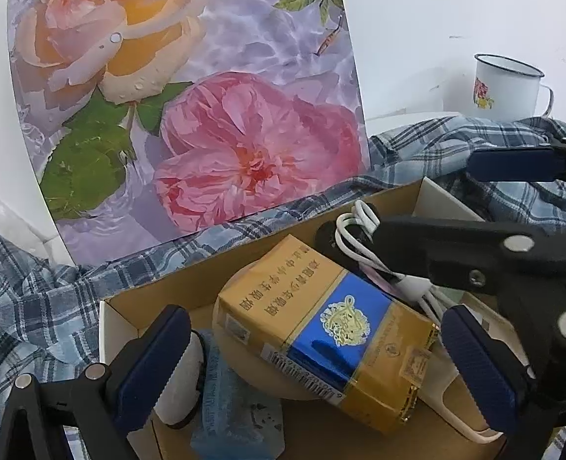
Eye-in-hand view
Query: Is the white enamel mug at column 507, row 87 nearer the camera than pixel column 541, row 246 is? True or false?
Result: false
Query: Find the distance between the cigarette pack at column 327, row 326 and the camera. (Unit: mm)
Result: roughly 112 mm
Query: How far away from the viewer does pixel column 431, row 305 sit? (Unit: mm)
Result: roughly 139 mm
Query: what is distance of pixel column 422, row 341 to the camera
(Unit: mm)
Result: roughly 114 mm
